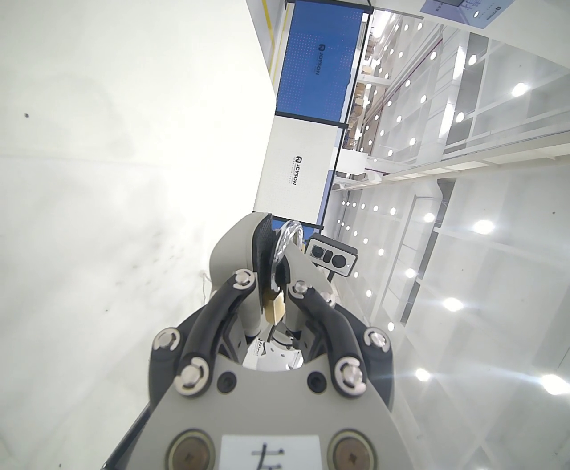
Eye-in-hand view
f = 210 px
Which is the far one, point [131, 163] or point [83, 125]?

point [131, 163]

Where along the depth axis is point [380, 289], counting from the camera? Report lengths in centimetres.

809

Tell which is farther away: point [474, 151] or point [390, 176].

point [390, 176]

Given point [174, 87] and point [474, 258], return the one closer to the camera.

point [174, 87]

